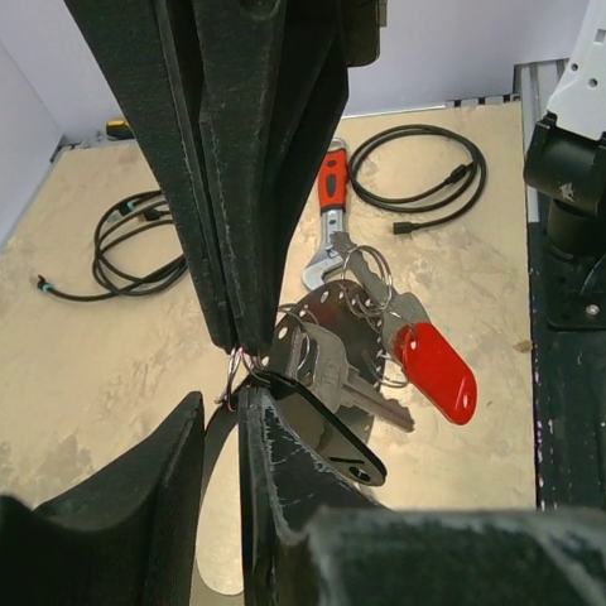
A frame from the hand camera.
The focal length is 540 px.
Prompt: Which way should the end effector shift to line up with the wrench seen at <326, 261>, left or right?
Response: Right

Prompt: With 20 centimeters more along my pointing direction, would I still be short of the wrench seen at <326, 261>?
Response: Yes

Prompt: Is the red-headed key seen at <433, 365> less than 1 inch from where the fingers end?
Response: No

